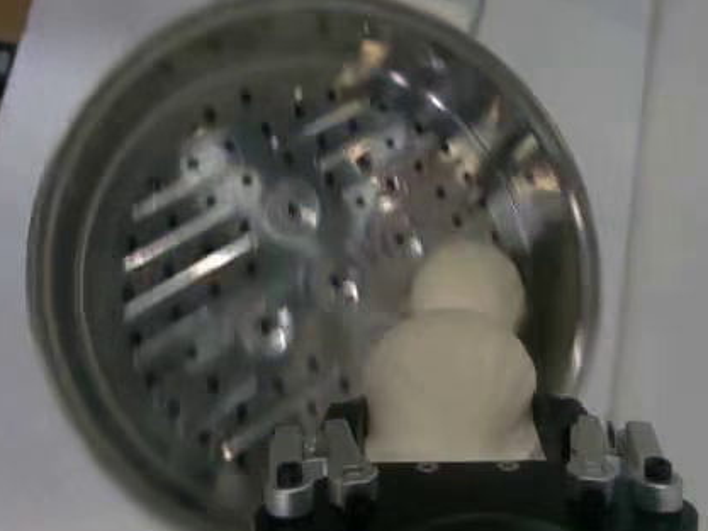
Operator: Tell me which of the point at (26, 475) and the point at (0, 11) sits nearer to the lens.
Robot: The point at (26, 475) is closest.
Operator: Which has more distance from the camera: the point at (661, 497) or the point at (87, 207)?
Robot: That would be the point at (87, 207).
Operator: What's the depth of the point at (362, 92) in this frame? Report lengths in cm.
Robot: The camera is 36.9 centimetres from the point at (362, 92).
Operator: If I'm looking through this camera, how far away is the point at (97, 307)? Report lengths in cm.
Robot: That's 32.1 centimetres.
